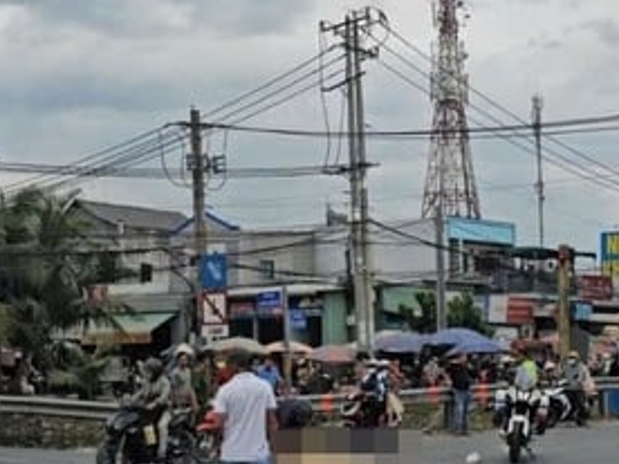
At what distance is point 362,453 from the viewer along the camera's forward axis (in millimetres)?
12857

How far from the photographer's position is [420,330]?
5307cm

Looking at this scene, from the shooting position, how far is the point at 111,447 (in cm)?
1857

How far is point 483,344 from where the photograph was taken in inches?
1524

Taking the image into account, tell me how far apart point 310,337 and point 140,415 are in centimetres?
3417

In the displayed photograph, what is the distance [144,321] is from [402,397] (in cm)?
2820

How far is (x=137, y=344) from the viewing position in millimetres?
56117

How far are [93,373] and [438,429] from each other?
12527 millimetres

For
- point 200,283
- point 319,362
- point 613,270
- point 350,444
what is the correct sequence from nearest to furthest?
point 350,444, point 200,283, point 319,362, point 613,270

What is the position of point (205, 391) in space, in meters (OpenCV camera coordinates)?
(-1.84, 2.81, 24.55)

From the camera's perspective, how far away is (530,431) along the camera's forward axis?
2087 cm

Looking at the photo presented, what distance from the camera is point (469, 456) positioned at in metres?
21.4

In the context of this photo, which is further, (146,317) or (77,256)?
(146,317)

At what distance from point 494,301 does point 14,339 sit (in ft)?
87.4

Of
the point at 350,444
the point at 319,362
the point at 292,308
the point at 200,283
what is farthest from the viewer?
the point at 292,308

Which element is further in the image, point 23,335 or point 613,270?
point 613,270

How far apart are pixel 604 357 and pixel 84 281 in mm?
15645

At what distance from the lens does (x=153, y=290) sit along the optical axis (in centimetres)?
5974

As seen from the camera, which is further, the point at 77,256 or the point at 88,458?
the point at 77,256

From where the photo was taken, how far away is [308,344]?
52.5 metres

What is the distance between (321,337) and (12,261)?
19641 millimetres

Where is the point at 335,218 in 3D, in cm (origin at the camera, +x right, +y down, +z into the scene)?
(118, -62, 6529)

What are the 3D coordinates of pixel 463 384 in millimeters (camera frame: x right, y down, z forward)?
(2913, 2909, 26963)
